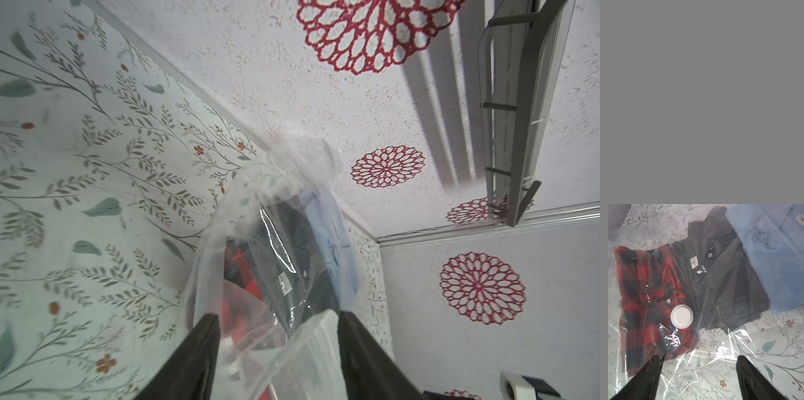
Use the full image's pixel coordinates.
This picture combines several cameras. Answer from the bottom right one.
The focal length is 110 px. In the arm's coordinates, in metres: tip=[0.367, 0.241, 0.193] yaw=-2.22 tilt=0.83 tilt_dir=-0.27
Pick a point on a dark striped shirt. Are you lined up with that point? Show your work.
Dark striped shirt: at (726, 285)
Where the gripper would land if lowered straight down: (727, 346)
Offset right in the image ≈ 0.010 m
Offset up in the image ≈ 0.133 m
Image right, in the arm's axes = (cos(yaw), sin(yaw)) = (cos(-2.22), sin(-2.22)) = (-0.605, -0.797)
Image up, in the arm's axes = (-sin(yaw), cos(yaw)) = (0.797, -0.605)
Move = offset right * image right + offset up * image up = 0.010 * (-0.605, -0.797) + 0.133 * (0.797, -0.605) = (0.100, -0.088) m
New position = tip + move = (0.367, 0.241) + (0.100, -0.088) = (0.467, 0.153) m
Distance to move = sqrt(0.100^2 + (-0.088)^2) = 0.133 m
Lined up (within 0.02 m)? 0.133 >= 0.02, so no
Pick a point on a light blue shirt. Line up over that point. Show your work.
Light blue shirt: at (797, 263)
Where the gripper would land if lowered straight down: (727, 346)
Offset right in the image ≈ 0.161 m
Offset up in the image ≈ 0.164 m
Image right, in the arm's axes = (cos(yaw), sin(yaw)) = (cos(-2.22), sin(-2.22)) = (-0.605, -0.797)
Image up, in the arm's axes = (-sin(yaw), cos(yaw)) = (0.797, -0.605)
Move = offset right * image right + offset up * image up = 0.161 * (-0.605, -0.797) + 0.164 * (0.797, -0.605) = (0.033, -0.228) m
New position = tip + move = (0.367, 0.241) + (0.033, -0.228) = (0.400, 0.013) m
Distance to move = sqrt(0.033^2 + (-0.228)^2) = 0.230 m
Lined up before the move (within 0.02 m)? 0.230 >= 0.02, so no
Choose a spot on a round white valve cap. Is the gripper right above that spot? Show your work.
Round white valve cap: at (681, 316)
Where the gripper would land if lowered straight down: (727, 346)
Offset right in the image ≈ -0.092 m
Offset up in the image ≈ 0.062 m
Image right, in the arm's axes = (cos(yaw), sin(yaw)) = (cos(-2.22), sin(-2.22)) = (-0.605, -0.797)
Image up, in the arm's axes = (-sin(yaw), cos(yaw)) = (0.797, -0.605)
Move = offset right * image right + offset up * image up = -0.092 * (-0.605, -0.797) + 0.062 * (0.797, -0.605) = (0.105, 0.036) m
New position = tip + move = (0.367, 0.241) + (0.105, 0.036) = (0.472, 0.277) m
Distance to move = sqrt(0.105^2 + 0.036^2) = 0.111 m
Lined up (within 0.02 m)? 0.111 >= 0.02, so no
